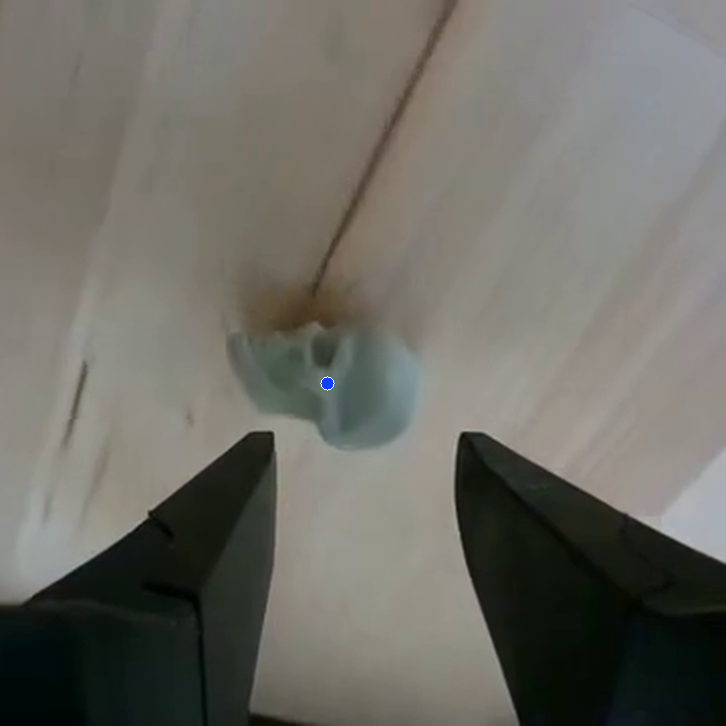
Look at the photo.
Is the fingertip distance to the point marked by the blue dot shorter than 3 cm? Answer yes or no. yes
